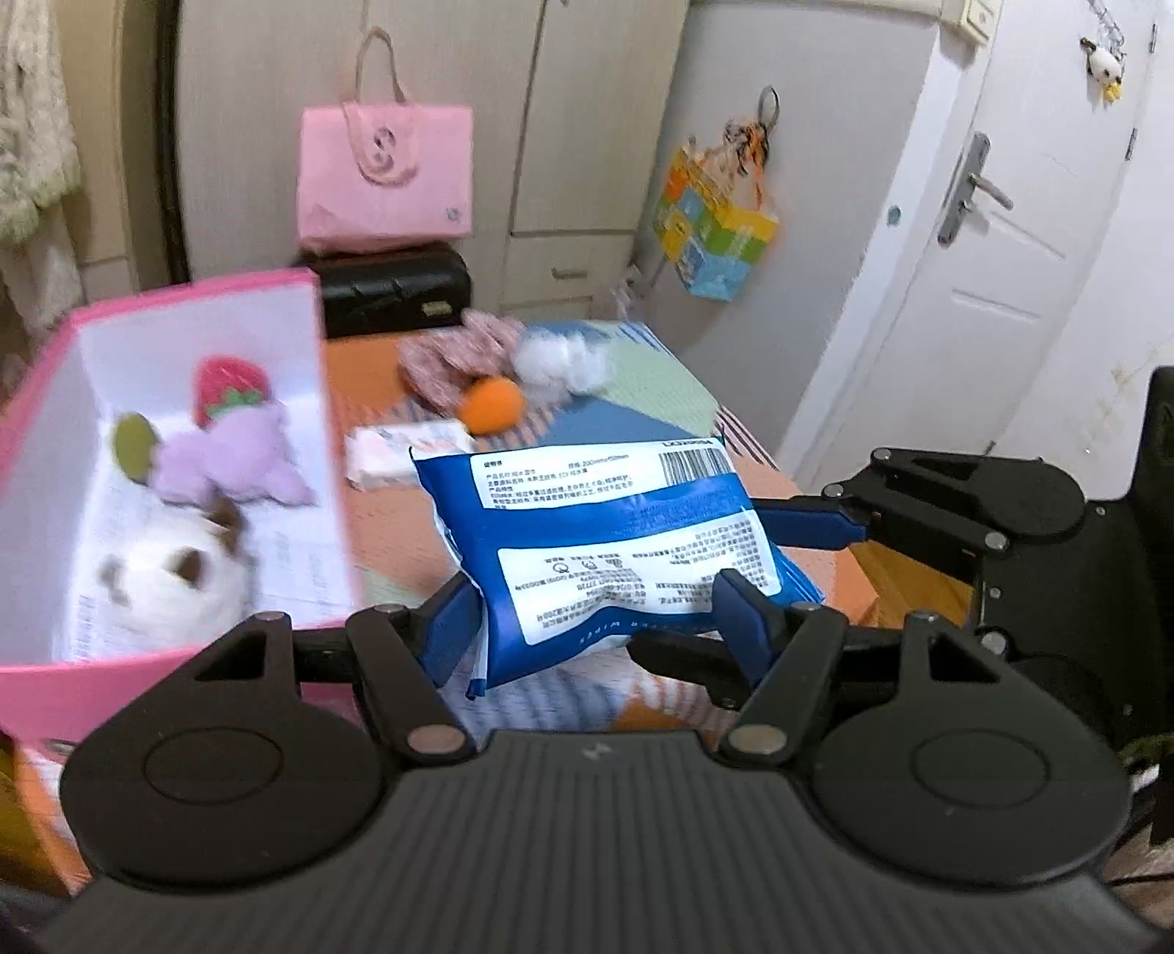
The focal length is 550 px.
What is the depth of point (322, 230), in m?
0.796
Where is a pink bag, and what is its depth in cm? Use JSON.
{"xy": [385, 177], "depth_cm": 81.8}
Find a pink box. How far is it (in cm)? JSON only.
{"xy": [246, 323], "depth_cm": 32.8}
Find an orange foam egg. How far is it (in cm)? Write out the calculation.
Location: (495, 402)
Opposite edges: (457, 417), (523, 395)
Span in the image = √((523 - 457)² + (417 - 395)²) = 70 px
Physical span ≈ 5.1 cm
Distance from the camera = focal length × physical span / span in the image = 550 × 5.1 / 70 = 40.1 cm
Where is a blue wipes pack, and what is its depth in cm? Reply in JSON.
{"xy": [585, 544], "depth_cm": 16.5}
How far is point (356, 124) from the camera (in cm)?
76.4
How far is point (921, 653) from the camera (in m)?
0.073
